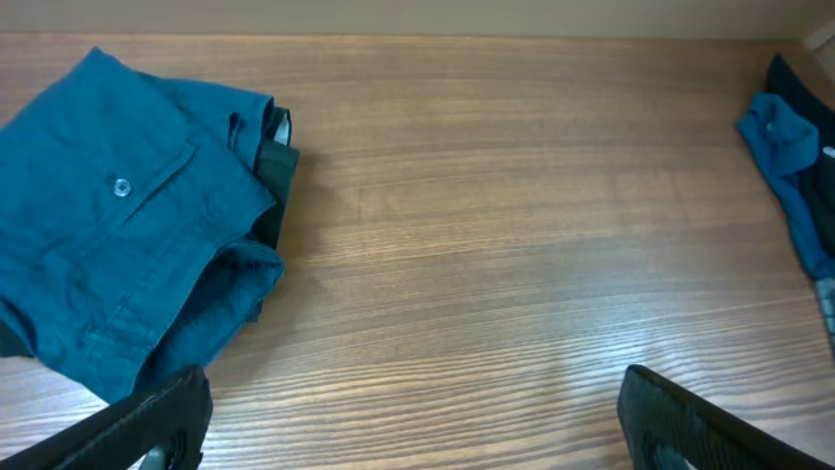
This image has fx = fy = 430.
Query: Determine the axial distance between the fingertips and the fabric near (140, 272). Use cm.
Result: About 22.3 cm, forward only.
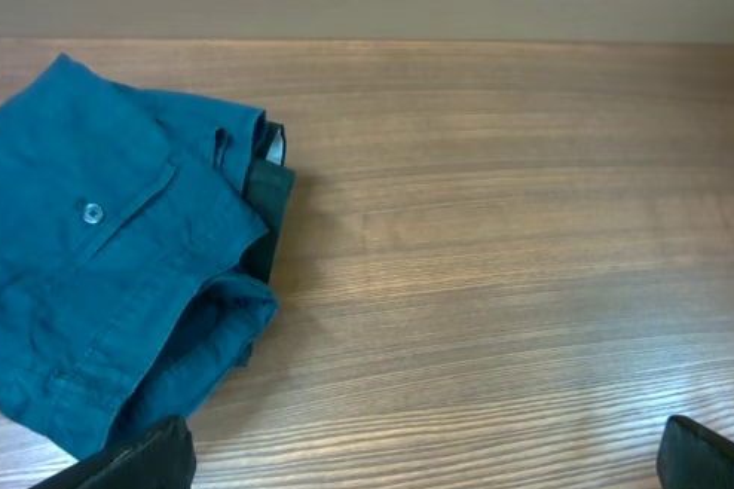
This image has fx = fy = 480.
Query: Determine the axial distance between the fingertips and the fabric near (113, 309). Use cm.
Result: About 22.3 cm, forward only.
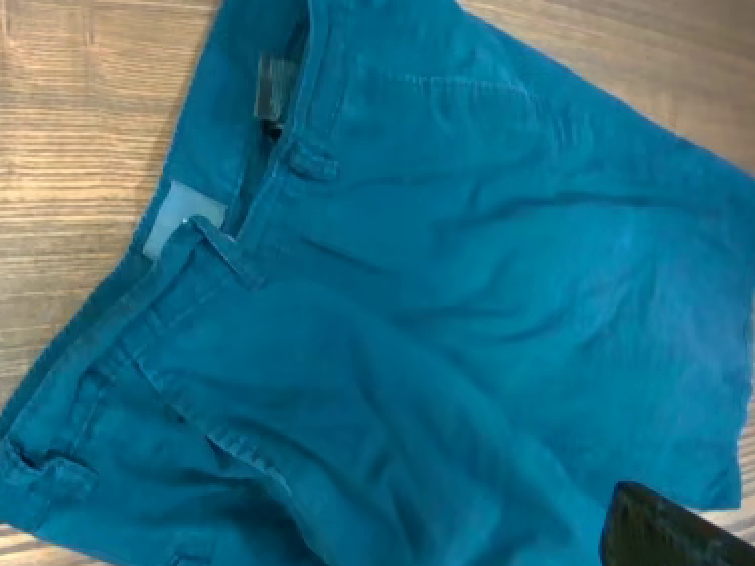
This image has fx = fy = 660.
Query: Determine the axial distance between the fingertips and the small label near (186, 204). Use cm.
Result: About 23.0 cm, forward only.
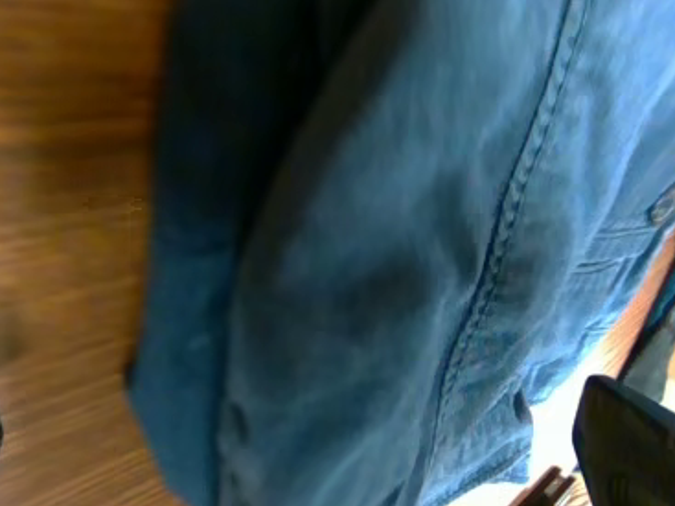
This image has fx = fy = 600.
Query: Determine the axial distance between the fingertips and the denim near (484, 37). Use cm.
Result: About 6.8 cm, forward only.
